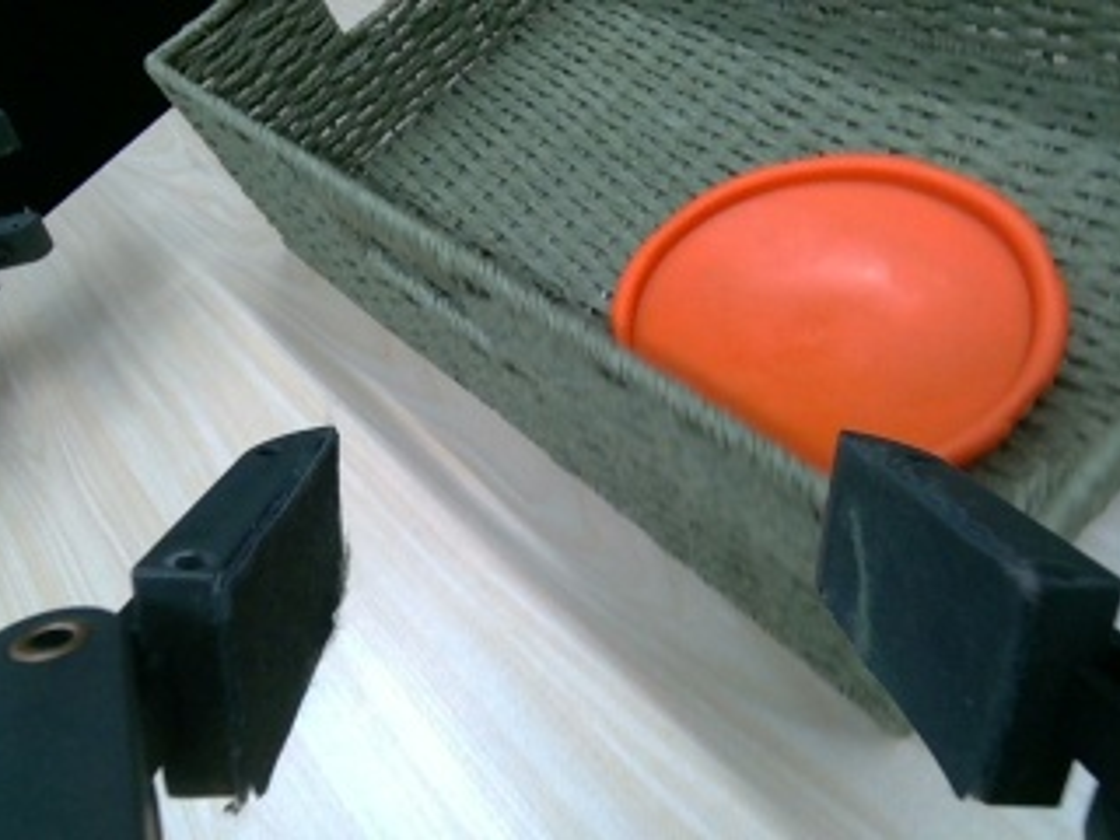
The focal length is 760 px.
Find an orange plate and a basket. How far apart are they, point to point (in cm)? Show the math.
Orange plate: pixel (845, 295), depth: about 28.1 cm
Basket: pixel (463, 145), depth: about 41.9 cm
Offset in the image plane: about 18.2 cm
Depth offset = 41.9 - 28.1 = 13.8 cm
Distance = sqrt(offset in the image plane^2 + depth offset^2) = sqrt(18.2^2 + 13.8^2) = 22.8 cm
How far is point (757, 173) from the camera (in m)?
0.311
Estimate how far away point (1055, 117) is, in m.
0.300
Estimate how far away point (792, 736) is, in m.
0.229
